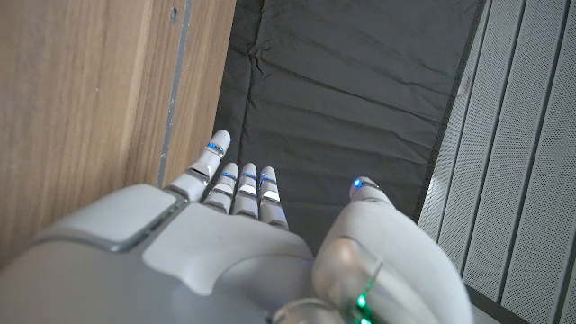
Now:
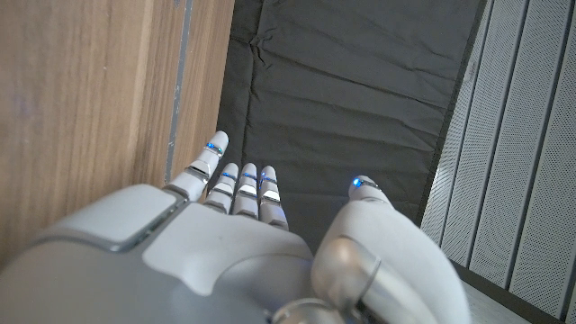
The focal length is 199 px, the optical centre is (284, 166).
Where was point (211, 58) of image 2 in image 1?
[208, 70]
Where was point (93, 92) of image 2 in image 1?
[84, 113]
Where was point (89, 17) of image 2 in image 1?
[83, 44]
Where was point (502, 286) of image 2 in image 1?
[494, 299]
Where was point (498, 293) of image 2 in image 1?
[490, 307]
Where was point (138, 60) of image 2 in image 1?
[131, 79]
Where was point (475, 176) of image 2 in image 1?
[469, 187]
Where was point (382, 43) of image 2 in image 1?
[378, 57]
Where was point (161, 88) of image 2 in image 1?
[155, 103]
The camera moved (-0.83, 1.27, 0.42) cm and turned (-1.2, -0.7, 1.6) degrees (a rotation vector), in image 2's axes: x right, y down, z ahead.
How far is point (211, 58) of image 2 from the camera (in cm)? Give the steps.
In image 1: (208, 70)
Lens distortion: small, but non-square pixels can throw off triangulation
Depth ≈ 36.8 cm
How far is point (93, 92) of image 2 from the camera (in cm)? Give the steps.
In image 1: (84, 113)
Lens distortion: small
Corrected for the turn = (84, 113) rotated by (1.2, 0.7, -1.6) degrees = (86, 115)
Parallax in y = 115 - 92 = 23 px
Pixels from centre = 115 - 166 = -51 px
Depth = (focal length · move down - pixels from centre · move ahead) / parallax = (199 · 1.27 - (-51) · 0.42) / 23 = (252.73 - (-21.42)) / 23 = 274.15 / 23 = 11.9 cm
